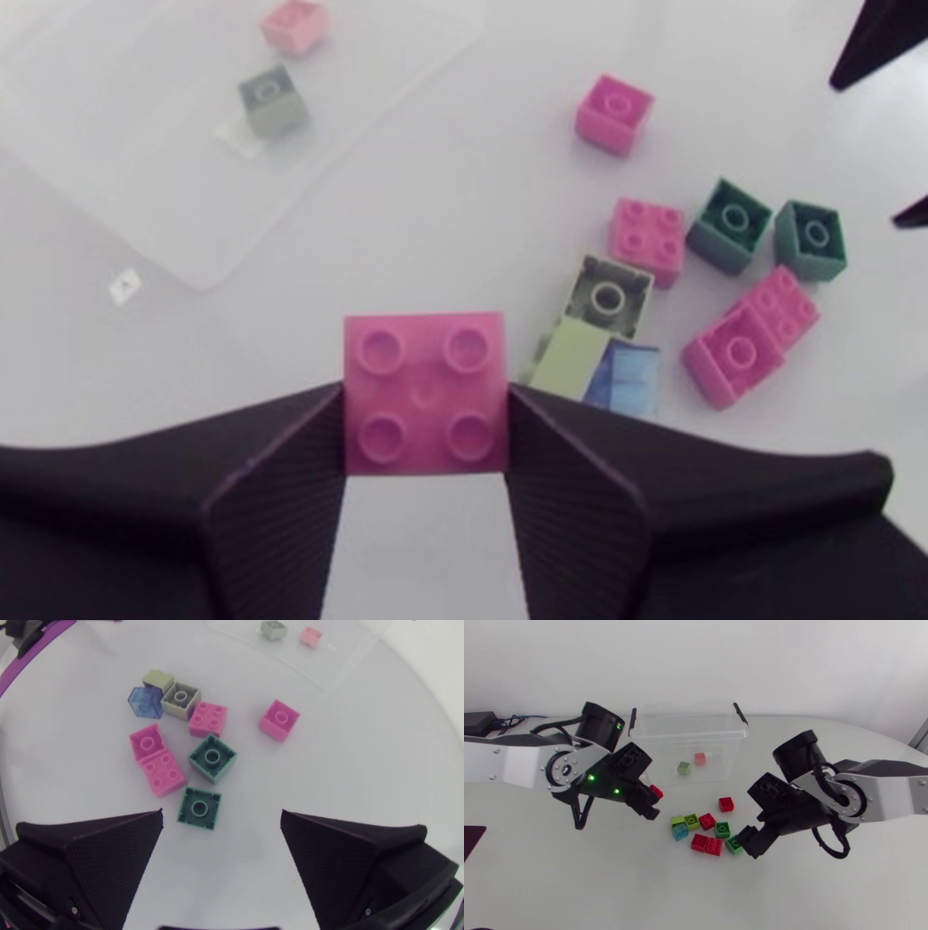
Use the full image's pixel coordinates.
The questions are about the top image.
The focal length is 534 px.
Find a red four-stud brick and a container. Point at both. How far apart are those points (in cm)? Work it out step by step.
Red four-stud brick: pixel (427, 392), depth: about 10.1 cm
Container: pixel (142, 128), depth: about 15.5 cm
Offset in the image plane: about 11.5 cm
Depth offset = 15.5 - 10.1 = 5.4 cm
Total distance = sqrt(offset in the image plane^2 + depth offset^2) = sqrt(11.5^2 + 5.4^2) = 12.7 cm
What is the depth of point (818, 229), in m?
0.21
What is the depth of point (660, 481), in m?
0.05
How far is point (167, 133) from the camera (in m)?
0.17
